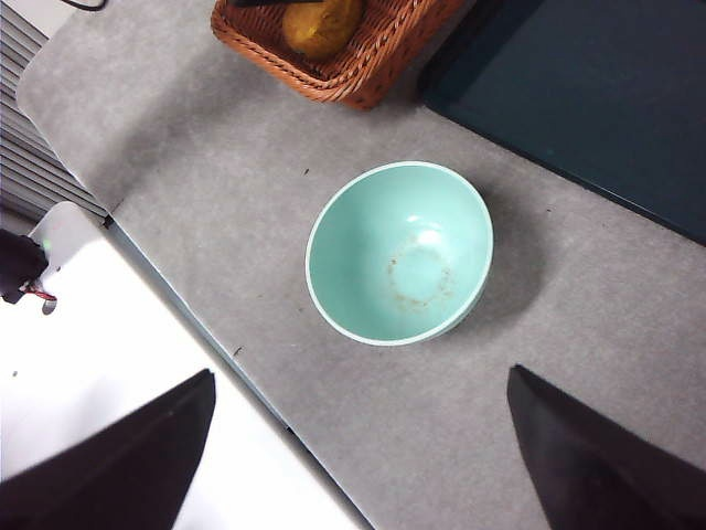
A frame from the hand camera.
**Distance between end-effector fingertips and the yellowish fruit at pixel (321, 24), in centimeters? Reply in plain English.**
Straight-line range from the fingertips to the yellowish fruit at pixel (321, 24): 37.2 cm.

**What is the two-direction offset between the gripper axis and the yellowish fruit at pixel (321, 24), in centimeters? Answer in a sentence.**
It's 3.4 cm left and 10.7 cm up in the gripper's frame.

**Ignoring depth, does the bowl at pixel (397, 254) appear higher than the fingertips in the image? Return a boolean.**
True.

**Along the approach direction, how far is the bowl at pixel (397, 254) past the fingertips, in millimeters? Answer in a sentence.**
The approach depth from the fingertips to the bowl at pixel (397, 254) is about 233 mm.

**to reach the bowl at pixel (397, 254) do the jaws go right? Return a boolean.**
True

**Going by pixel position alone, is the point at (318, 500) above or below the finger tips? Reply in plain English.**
The point at (318, 500) appears below the finger tips in the photo.

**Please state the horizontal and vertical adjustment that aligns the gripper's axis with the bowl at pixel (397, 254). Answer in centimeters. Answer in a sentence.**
It's 2.5 cm right and 5.2 cm down in the gripper's frame.

